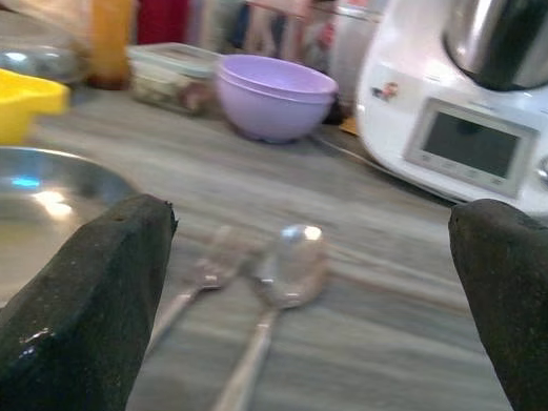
The range from the camera to the big white machine at (488, 83) is 46.3 cm.
From where the picture was taken, the grey table at (392, 375) is about 21.4 cm away.
The estimated depth of the spoon at (266, 317) from the camera is 22.9 cm.
The z-distance from the camera to the purple bowl at (271, 99) is 45.4 cm.
